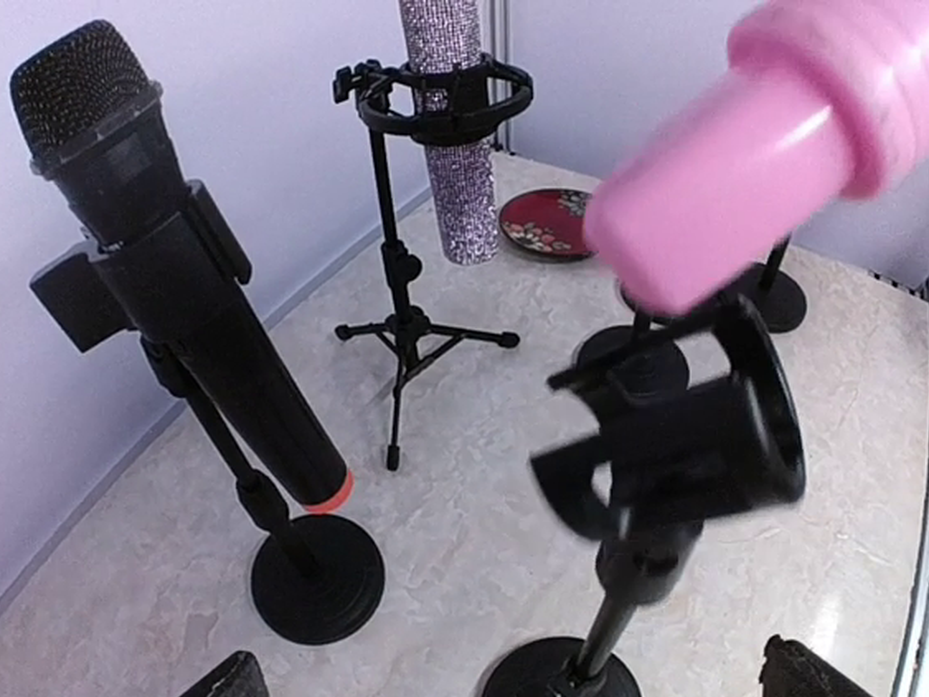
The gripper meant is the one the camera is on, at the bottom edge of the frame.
Q: How far must the fingertips go to be at the microphone at x=160, y=268? In inches, please.
A: about 6.3 inches
Q: What is the fingertip distance to the black round-foot stand at x=314, y=610? In inches, please.
A: about 14.0 inches
